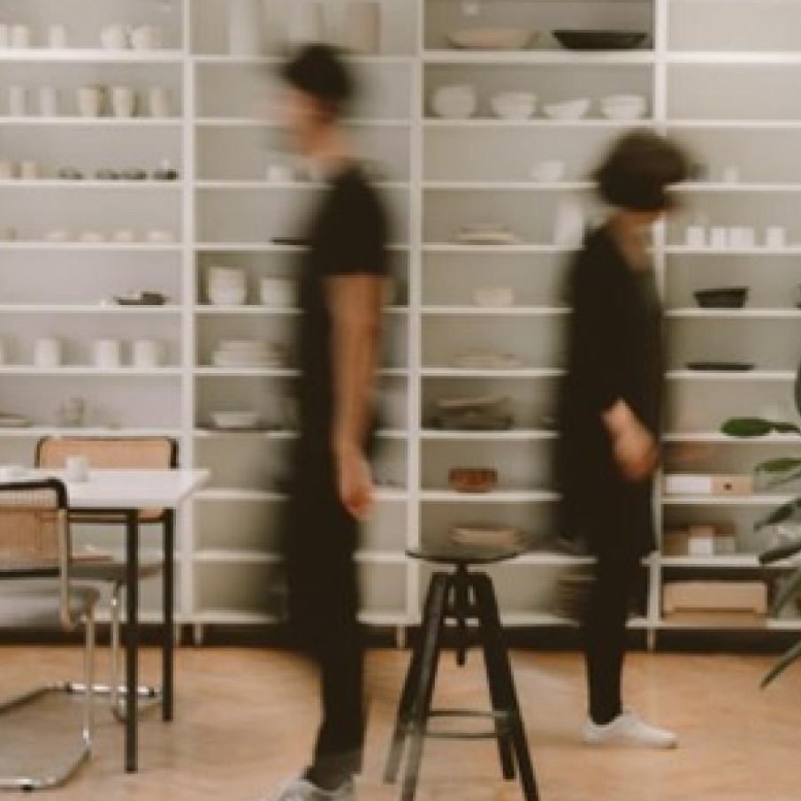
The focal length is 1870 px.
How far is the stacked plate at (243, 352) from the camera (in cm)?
759.0
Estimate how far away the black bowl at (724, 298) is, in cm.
752.3
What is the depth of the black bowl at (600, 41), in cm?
755.9
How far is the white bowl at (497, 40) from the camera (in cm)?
757.0
